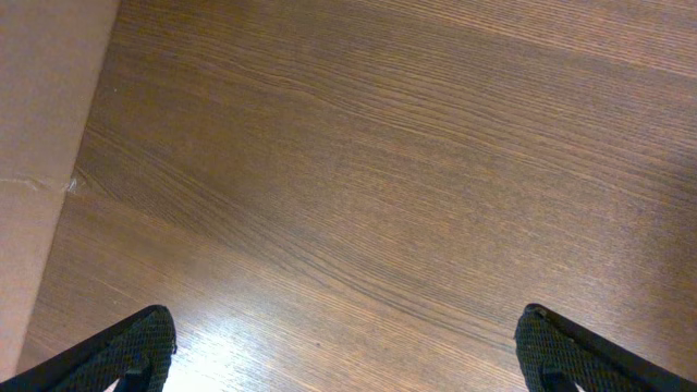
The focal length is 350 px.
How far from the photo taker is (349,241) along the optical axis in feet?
1.13

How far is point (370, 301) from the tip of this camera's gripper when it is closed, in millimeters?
252

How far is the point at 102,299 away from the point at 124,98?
23.9cm

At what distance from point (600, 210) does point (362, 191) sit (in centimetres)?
20.7

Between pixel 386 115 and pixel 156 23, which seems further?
pixel 156 23

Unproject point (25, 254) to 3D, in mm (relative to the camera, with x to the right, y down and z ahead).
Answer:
(-380, 67, 410)

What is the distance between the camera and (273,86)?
0.37m

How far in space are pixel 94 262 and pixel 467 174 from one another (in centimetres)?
43.4

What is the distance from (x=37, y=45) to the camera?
36.1cm

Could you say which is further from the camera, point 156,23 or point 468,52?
point 156,23

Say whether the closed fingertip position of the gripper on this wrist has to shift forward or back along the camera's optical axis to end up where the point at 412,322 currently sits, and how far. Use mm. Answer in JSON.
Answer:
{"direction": "forward", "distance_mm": 232}

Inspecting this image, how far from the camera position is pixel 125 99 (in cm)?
41.3

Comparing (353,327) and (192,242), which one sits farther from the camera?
(192,242)

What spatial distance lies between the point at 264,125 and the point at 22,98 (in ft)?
0.82

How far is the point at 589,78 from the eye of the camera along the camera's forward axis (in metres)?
0.30

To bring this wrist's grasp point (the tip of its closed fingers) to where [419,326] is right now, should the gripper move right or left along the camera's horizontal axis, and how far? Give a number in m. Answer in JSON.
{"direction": "right", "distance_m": 0.066}

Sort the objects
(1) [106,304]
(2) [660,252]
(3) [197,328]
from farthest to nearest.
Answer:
(1) [106,304], (3) [197,328], (2) [660,252]

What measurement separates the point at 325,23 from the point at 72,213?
0.38 metres

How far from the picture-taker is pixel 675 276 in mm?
283

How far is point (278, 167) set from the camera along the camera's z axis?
0.36 meters

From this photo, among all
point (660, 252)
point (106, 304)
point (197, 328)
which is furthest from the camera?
point (106, 304)

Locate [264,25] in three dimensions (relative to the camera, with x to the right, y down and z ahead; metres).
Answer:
(-0.091, -0.182, 0.374)

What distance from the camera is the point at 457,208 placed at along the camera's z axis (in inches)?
12.73

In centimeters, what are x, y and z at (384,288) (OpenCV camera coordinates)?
(3.3, 8.6, 33.5)

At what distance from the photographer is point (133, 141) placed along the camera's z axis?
40.8 centimetres

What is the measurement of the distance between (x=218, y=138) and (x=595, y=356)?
380 millimetres

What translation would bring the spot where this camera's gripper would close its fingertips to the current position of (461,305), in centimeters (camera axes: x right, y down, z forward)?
(10.2, 6.4, 22.4)
